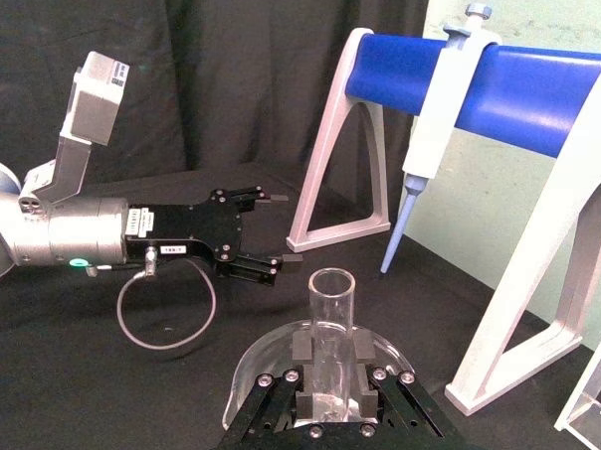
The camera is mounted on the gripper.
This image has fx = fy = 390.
Which would the camera see as farther away: the spot at (277, 184) or the spot at (27, 274)? Format: JSON -> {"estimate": "spot at (277, 184)"}
Compare the depth of the spot at (0, 115) and the spot at (194, 379); which is closer to the camera? Format: JSON -> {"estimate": "spot at (194, 379)"}
depth of the spot at (79, 366)
I need it in centimetres. Format: JSON -> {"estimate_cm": 34.7}
Does the gap between the lens and the spot at (61, 72) exceed 30 centimeters? Format: JSON -> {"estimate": true}
Give me the depth of the spot at (370, 301). I need it in centimetres. Format: JSON -> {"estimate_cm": 45.1}
